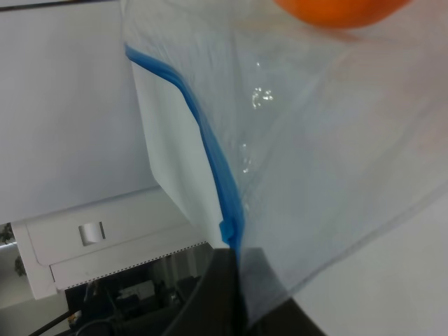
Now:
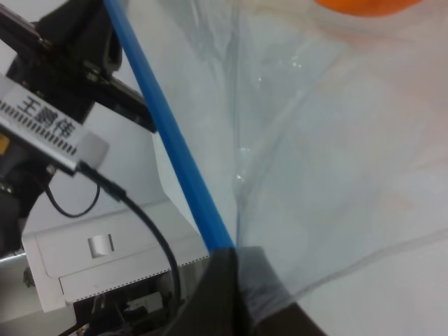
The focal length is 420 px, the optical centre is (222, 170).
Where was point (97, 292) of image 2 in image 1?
[88, 279]
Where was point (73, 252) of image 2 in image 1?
[63, 240]
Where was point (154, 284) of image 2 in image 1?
[146, 272]
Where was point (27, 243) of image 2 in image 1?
[17, 231]
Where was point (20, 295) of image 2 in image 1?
[12, 283]
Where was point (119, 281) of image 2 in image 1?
[110, 268]
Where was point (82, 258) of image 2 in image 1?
[73, 246]
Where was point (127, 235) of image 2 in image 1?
[118, 223]
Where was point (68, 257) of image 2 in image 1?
[59, 245]
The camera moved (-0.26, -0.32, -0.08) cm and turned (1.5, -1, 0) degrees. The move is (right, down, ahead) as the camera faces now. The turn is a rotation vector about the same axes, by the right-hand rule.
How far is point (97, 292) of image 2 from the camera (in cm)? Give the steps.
In image 1: (88, 279)
Lens distortion: small
Without the rotation = (88, 279) rotated by (-1.5, 1, 0) degrees = (95, 290)
Parallax in x = 95 - 97 = -2 px, too small to triangulate
Estimated depth: about 108.3 cm
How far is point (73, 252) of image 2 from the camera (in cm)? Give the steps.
In image 1: (63, 240)
Lens distortion: small
Without the rotation = (63, 240) rotated by (-1.5, 1, 0) degrees = (71, 251)
Parallax in x = 71 - 73 = -2 px, too small to triangulate
Estimated depth: about 100.3 cm
